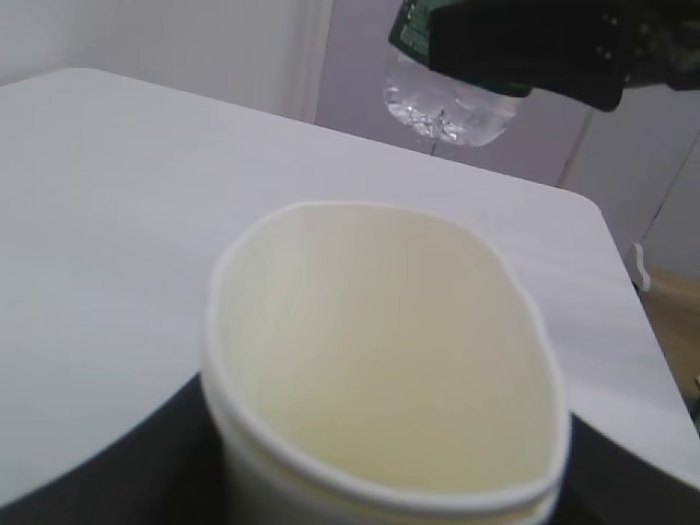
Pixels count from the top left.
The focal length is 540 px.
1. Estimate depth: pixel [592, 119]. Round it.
I'd estimate 1.5 meters.
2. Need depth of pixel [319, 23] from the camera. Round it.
Depth: 1.4 meters.
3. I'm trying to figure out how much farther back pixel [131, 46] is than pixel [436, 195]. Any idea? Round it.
Looks like 0.2 meters.
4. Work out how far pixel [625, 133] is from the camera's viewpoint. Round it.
About 1.6 meters from the camera.
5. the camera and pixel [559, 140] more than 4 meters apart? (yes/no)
no
